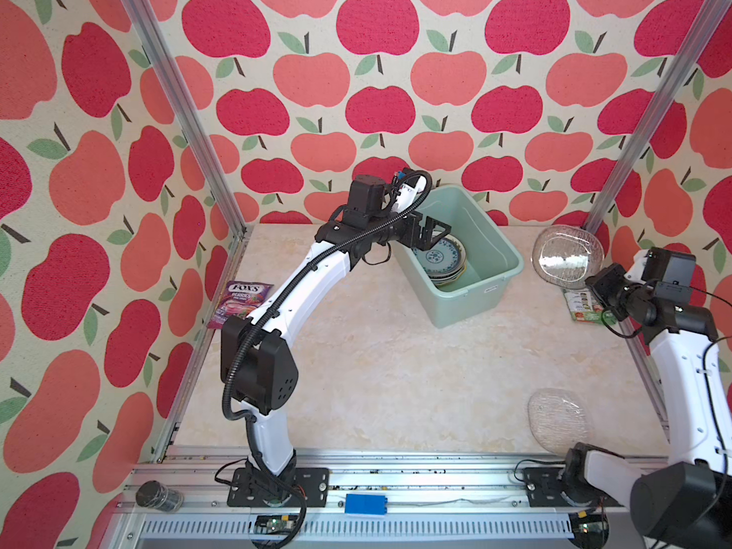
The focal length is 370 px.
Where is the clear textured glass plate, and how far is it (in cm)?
(540, 411), 85.4 cm
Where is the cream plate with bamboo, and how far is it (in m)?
(457, 276), 1.073 m
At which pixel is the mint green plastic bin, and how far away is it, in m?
(493, 258), 0.987 m
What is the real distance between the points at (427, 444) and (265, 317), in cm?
51.6
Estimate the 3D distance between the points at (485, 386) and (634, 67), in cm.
85.1
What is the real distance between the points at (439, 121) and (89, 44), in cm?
75.6
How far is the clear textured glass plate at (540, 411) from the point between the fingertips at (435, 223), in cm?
50.3
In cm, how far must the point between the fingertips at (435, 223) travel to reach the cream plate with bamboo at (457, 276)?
31.5
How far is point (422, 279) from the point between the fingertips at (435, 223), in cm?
14.5
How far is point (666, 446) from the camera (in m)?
0.807
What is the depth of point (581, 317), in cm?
100.5
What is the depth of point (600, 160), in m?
1.077
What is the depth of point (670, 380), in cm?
48.0
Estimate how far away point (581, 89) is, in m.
0.924
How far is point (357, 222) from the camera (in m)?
0.650
